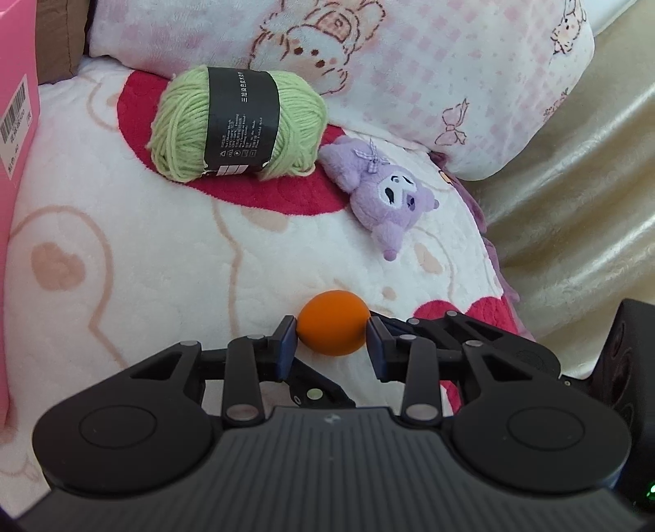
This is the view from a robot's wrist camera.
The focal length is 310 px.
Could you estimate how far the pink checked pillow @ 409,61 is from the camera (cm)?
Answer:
Depth: 25.4 cm.
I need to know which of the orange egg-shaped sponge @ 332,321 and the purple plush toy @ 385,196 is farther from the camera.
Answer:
the purple plush toy
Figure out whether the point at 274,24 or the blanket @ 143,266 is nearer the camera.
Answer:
The blanket @ 143,266 is closer.
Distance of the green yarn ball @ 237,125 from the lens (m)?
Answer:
The camera is 0.156 m from the green yarn ball @ 237,125.
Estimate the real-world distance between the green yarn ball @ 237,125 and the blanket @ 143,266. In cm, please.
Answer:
They're about 9.5 cm apart.
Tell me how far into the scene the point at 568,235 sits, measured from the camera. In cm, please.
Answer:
51.0 cm, roughly.
